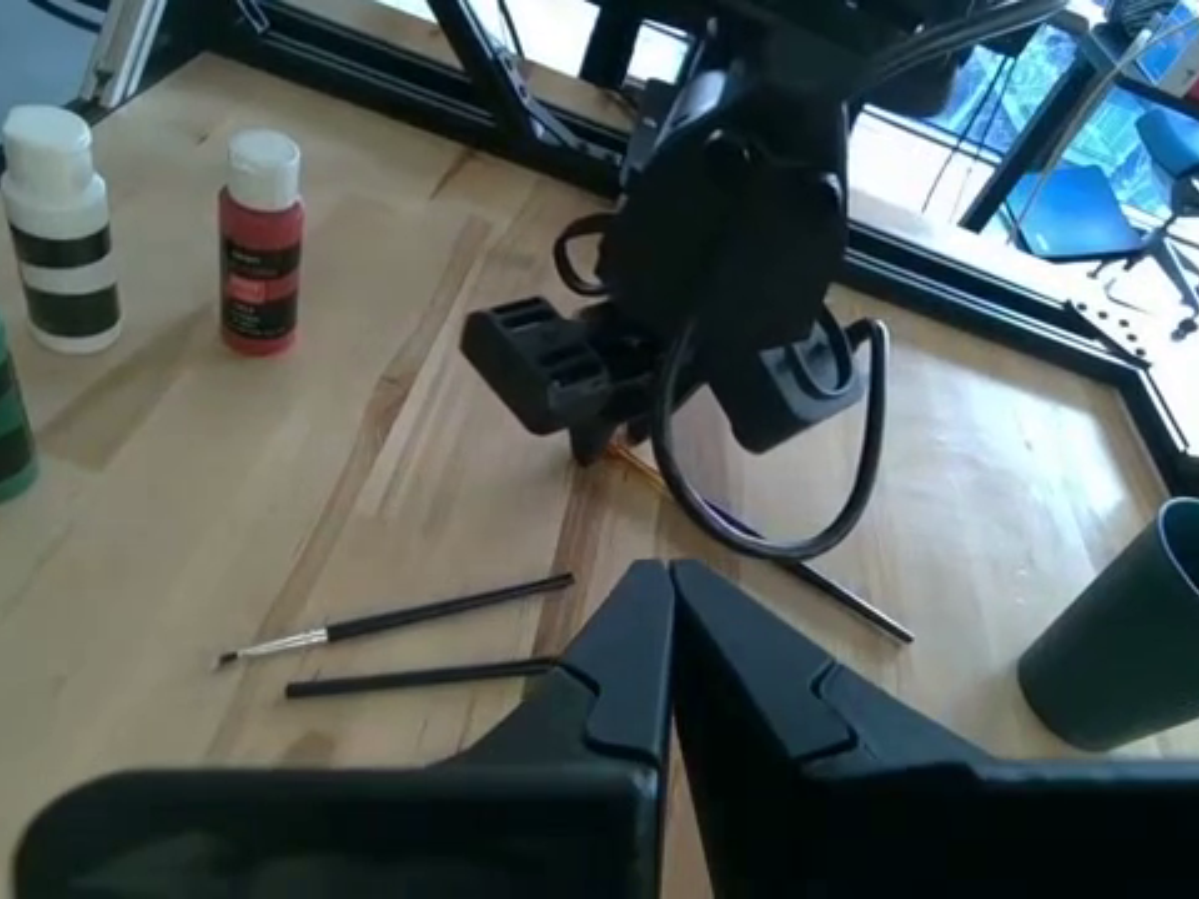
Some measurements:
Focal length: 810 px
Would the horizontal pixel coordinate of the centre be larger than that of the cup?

No.

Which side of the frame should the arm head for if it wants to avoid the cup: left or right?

Left.

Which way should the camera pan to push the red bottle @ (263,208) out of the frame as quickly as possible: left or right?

Right.

